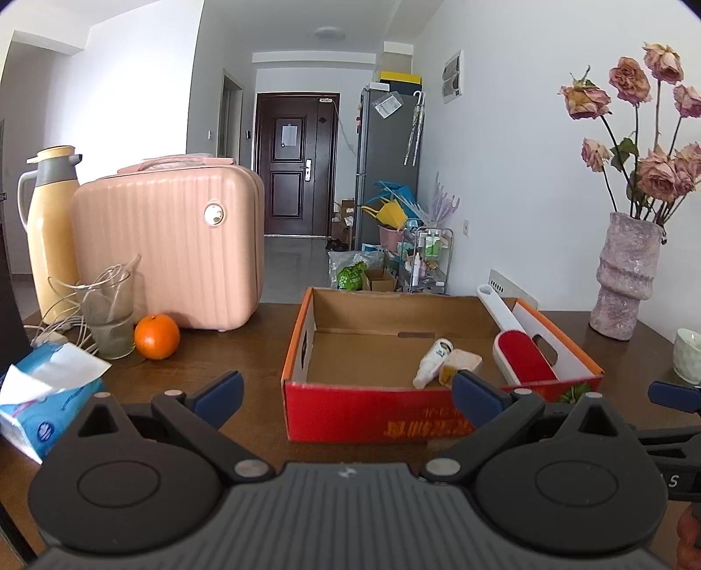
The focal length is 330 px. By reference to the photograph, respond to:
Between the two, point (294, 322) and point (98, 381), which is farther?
point (294, 322)

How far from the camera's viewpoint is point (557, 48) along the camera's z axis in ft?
2.53

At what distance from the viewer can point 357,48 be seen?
328.3 cm

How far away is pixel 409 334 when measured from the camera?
47.5 cm

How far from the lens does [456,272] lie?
1917 mm

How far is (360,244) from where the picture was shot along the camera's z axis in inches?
119.25

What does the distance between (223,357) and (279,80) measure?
4.62 m

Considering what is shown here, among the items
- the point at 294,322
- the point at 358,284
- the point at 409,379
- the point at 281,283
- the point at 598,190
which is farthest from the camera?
the point at 281,283

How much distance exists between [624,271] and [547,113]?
85.5cm

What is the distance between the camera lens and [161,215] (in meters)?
0.36

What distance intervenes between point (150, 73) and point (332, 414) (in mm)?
2974

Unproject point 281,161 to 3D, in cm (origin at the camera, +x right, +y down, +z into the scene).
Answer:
(-93.7, -182.8, 427.7)

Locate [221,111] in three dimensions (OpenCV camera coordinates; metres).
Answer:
(-1.315, -1.868, 2.830)

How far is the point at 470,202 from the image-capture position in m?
1.72

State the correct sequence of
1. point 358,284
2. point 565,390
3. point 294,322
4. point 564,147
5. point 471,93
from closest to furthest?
1. point 565,390
2. point 294,322
3. point 564,147
4. point 471,93
5. point 358,284

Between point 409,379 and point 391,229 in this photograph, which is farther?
point 391,229

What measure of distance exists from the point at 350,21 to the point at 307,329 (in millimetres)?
3570

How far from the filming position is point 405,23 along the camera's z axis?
2.31 meters

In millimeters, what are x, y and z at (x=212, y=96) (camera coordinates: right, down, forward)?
(-1283, -1846, 2497)

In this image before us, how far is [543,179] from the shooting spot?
103.3 centimetres

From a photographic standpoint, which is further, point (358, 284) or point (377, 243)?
point (377, 243)

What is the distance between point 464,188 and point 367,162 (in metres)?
1.21

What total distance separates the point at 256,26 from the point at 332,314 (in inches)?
149.06
